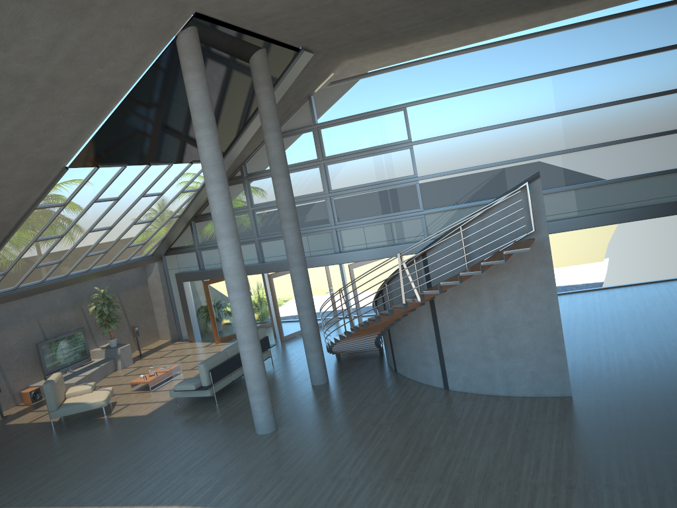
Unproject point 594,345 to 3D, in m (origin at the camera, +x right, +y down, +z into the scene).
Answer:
(5.08, 1.81, 11.62)

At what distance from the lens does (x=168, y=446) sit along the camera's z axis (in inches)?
412

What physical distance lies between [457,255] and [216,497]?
5328 mm

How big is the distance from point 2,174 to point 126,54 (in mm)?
2990

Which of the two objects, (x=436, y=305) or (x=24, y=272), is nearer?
(x=436, y=305)

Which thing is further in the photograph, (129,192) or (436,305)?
(129,192)

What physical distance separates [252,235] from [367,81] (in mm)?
5501

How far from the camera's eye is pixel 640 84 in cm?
1350

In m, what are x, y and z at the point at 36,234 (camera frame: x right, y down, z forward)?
(-6.37, -0.41, 12.38)

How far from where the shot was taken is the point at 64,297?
1682cm

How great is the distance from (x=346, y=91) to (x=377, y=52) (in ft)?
4.10

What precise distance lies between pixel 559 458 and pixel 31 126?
29.9ft

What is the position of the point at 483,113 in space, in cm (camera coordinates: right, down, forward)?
(354, -343, 1431)

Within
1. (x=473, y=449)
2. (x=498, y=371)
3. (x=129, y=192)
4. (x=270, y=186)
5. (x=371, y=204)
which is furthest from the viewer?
(x=270, y=186)

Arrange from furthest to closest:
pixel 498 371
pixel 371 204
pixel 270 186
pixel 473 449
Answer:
1. pixel 270 186
2. pixel 371 204
3. pixel 498 371
4. pixel 473 449

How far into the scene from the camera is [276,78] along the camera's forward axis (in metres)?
13.2

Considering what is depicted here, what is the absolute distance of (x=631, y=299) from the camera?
14.4 m

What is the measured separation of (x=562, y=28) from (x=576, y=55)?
2.29 feet

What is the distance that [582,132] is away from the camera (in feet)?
45.5

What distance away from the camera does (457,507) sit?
6.90 metres

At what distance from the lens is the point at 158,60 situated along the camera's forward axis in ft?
32.0

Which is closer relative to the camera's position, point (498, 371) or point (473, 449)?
point (473, 449)

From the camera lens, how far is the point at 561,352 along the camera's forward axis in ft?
30.7
